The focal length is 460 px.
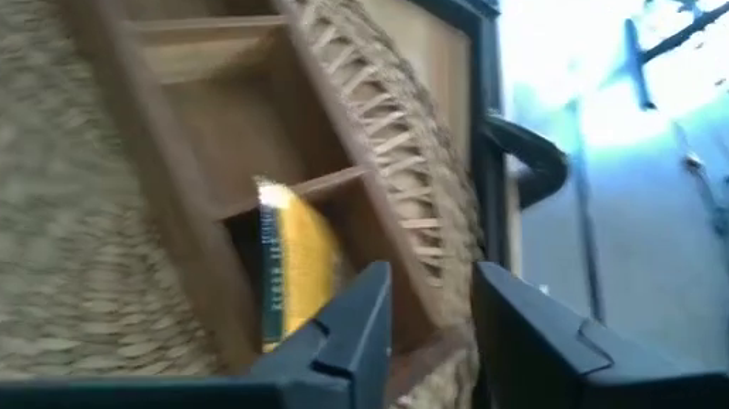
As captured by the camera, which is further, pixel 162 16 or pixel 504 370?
pixel 162 16

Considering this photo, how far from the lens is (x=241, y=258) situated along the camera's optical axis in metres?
0.162

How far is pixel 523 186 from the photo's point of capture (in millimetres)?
325

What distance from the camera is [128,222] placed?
0.192 m

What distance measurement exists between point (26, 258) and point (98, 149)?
1.98 inches

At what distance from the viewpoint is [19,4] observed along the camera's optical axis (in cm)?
20.3

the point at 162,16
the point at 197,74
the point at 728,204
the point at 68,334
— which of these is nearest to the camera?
the point at 68,334

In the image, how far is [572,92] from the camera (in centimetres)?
213.7

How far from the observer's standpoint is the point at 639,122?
2.356 meters

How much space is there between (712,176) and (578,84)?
1130 millimetres

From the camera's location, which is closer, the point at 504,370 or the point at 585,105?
the point at 504,370

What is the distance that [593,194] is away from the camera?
6.246 feet

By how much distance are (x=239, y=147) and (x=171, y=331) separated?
0.086 metres

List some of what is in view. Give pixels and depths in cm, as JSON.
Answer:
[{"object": "yellow sachet", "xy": [288, 278], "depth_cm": 15.2}]

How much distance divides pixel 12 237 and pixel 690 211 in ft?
9.113

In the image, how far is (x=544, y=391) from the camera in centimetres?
6.6

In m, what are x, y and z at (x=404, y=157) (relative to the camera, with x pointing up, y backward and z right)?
(0.029, -0.280, 0.025)

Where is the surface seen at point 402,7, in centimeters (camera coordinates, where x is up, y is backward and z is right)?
(14.5, -33.6, 2.9)
